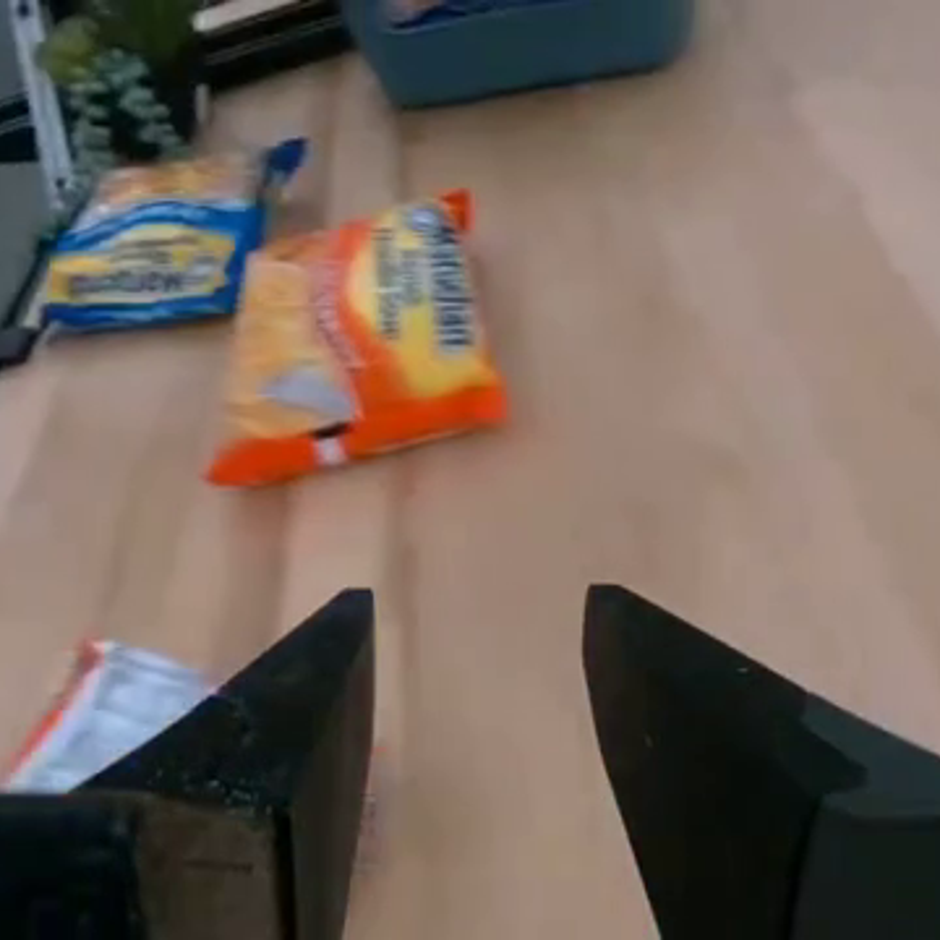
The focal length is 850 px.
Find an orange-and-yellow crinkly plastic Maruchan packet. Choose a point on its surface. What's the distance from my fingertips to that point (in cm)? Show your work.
Where the fingertips would meet: pixel (477, 619), depth ~ 10.9 cm
Orange-and-yellow crinkly plastic Maruchan packet: pixel (366, 377), depth ~ 31.2 cm
Ahead = object depth - fingertip depth = 31.2 - 10.9 = 20.3 cm
Right of the fingertips ~ -2.1 cm
Down from the fingertips ~ -5.5 cm
Straight-line distance = sqrt(ahead**2 + right**2 + down**2) = sqrt(20.3**2 + (-2.1)**2 + (-5.5)**2) = 21.1 cm
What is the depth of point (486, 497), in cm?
29.2
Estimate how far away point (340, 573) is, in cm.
29.0
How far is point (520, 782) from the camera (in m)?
0.226
